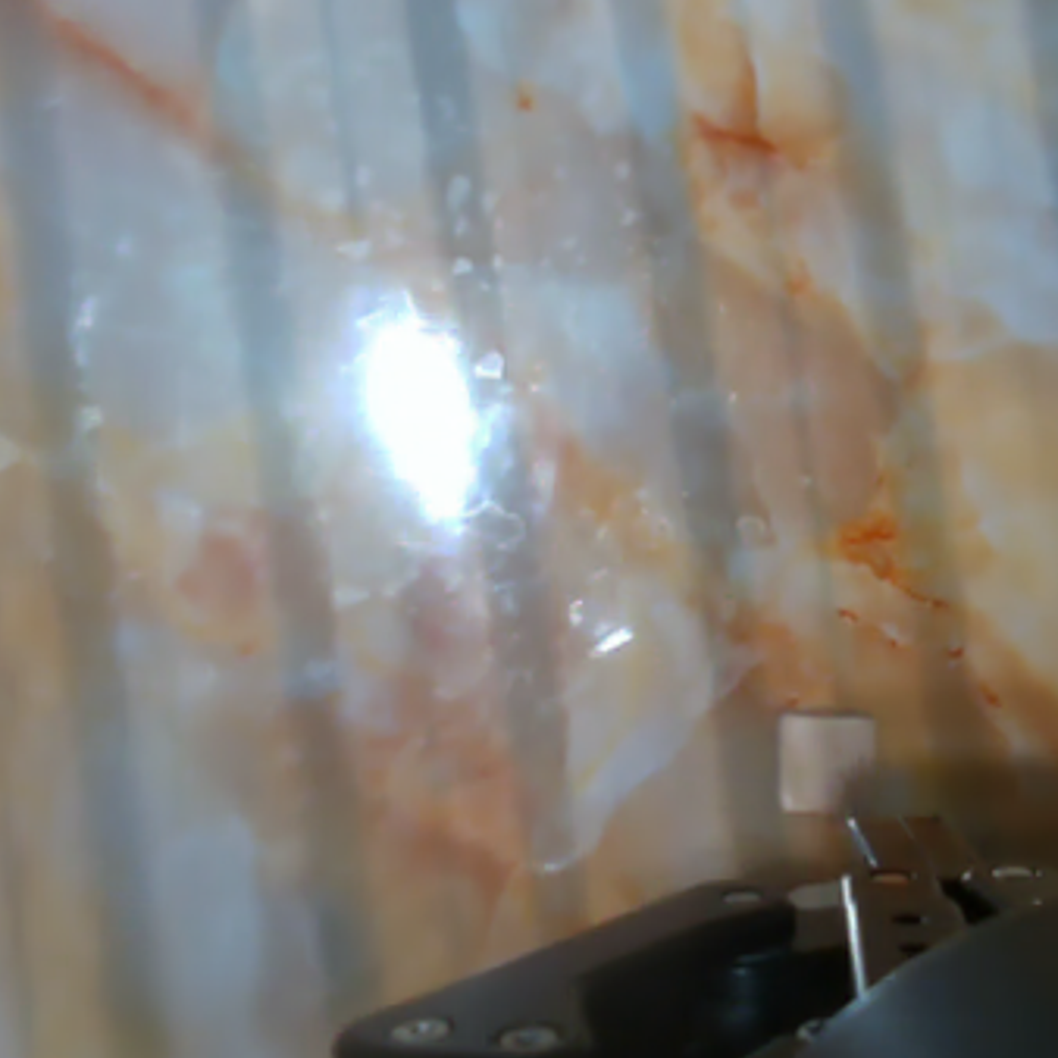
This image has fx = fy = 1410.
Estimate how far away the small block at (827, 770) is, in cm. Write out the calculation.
True span ≈ 2.0 cm
Opposite edges: (827, 715), (827, 812)
Apparent span = 812 − 715 = 97 px
Depth = focal length × true span / apparent span = 1410 × 2.0 / 97 = 29.1 cm
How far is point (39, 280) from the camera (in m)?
0.31
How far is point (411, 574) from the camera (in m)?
0.31
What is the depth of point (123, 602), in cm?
30.4
